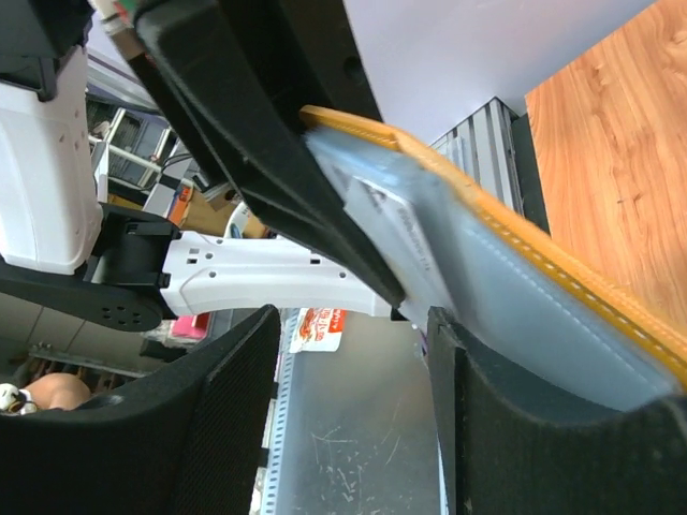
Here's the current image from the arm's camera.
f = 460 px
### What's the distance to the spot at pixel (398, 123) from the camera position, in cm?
Its depth is about 66.7 centimeters.

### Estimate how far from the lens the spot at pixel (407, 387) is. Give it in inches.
Estimated at 21.6 inches.

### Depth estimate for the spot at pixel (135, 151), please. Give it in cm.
409.5 centimeters or so.

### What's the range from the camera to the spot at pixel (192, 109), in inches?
Roughly 6.3 inches from the viewpoint.

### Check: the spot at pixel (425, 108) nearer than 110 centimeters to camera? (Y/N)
Y.

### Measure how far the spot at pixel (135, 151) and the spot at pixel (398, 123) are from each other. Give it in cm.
Best guess: 397.2 centimeters.

